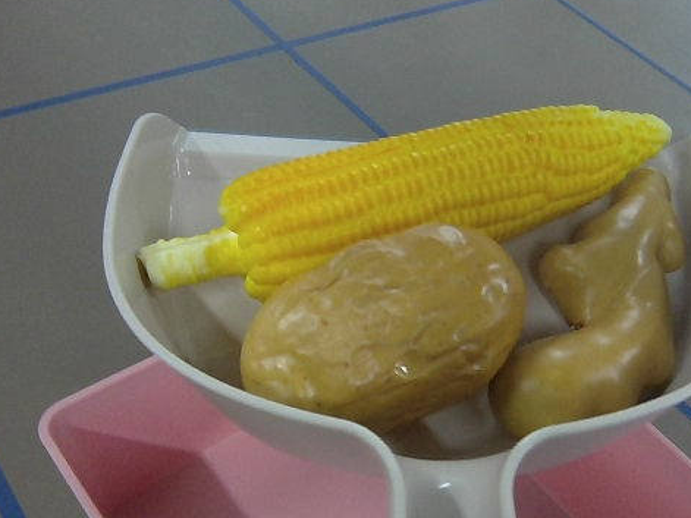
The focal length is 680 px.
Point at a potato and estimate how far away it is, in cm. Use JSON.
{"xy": [399, 329], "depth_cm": 17.2}
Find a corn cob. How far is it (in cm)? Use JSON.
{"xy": [501, 175], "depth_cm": 20.2}
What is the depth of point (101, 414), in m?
0.327
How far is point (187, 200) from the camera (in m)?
0.228
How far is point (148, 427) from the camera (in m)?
0.356
